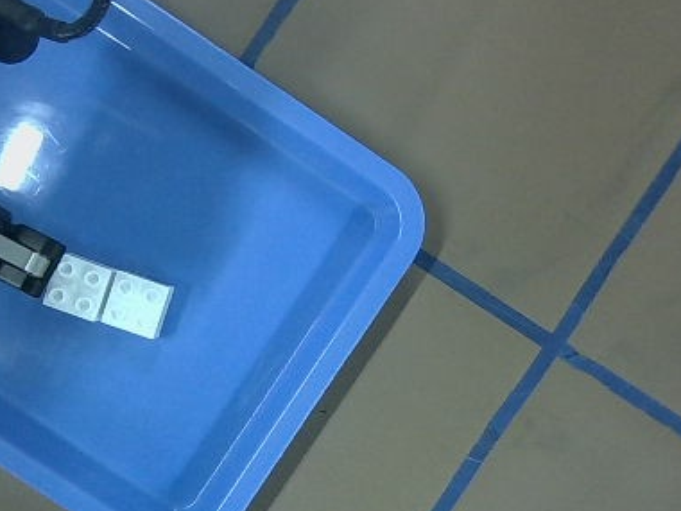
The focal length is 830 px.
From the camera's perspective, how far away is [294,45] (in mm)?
500

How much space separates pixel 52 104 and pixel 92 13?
195 mm

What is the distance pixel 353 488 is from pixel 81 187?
24.4 centimetres

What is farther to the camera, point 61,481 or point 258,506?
point 258,506

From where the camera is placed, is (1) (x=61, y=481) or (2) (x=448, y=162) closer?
(1) (x=61, y=481)

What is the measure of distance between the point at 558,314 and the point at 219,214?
8.30 inches

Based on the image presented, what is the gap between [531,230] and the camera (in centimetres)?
50.4

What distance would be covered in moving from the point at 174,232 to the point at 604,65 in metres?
0.27

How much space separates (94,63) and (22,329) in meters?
0.16

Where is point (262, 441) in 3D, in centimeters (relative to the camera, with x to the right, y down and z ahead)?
(-4.4, 10.6, 46.6)

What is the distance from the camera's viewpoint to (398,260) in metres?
0.47

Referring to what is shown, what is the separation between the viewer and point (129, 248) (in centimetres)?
49.5

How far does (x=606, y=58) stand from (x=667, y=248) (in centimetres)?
11.7

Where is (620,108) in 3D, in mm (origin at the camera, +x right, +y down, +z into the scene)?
(164, -86, 506)

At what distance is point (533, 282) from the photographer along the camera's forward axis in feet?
1.65

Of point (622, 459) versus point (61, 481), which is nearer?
point (61, 481)

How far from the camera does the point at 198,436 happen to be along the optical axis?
495 millimetres

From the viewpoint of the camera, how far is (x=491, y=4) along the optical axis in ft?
1.66

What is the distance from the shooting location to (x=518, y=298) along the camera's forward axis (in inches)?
19.80

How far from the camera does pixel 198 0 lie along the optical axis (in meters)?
0.50

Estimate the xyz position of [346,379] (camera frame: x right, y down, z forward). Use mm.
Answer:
(4, 74, 498)
